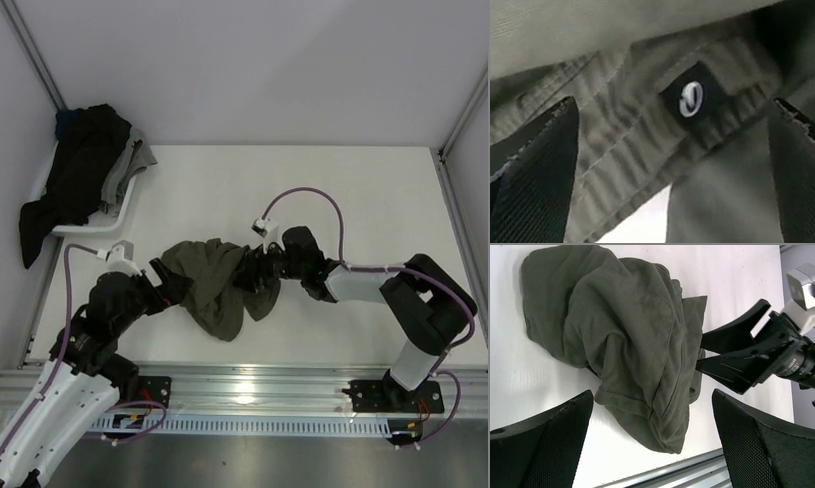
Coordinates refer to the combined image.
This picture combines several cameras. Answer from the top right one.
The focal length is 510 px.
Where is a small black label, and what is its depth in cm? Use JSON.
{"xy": [693, 98], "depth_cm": 15.2}
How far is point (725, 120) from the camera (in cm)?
16.3
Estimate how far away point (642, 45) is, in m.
0.164
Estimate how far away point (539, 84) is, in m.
0.194
